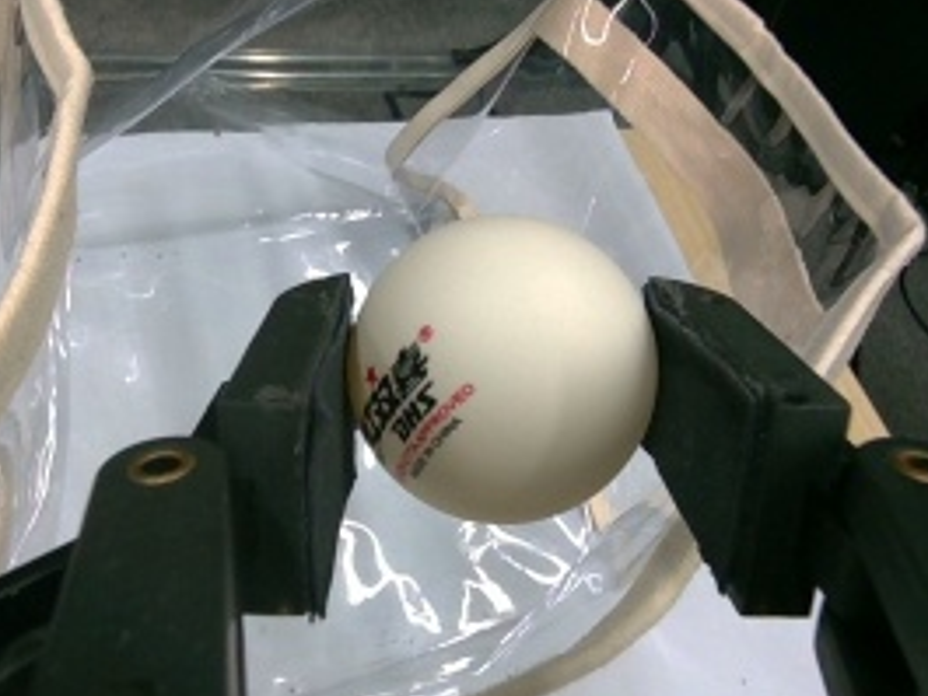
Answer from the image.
Query: Depth reading at the white table tennis ball? Answer in cm. Number only.
Result: 8.4
Query: The white table tennis ball less wide than 6 cm? Yes or no?
Result: Yes.
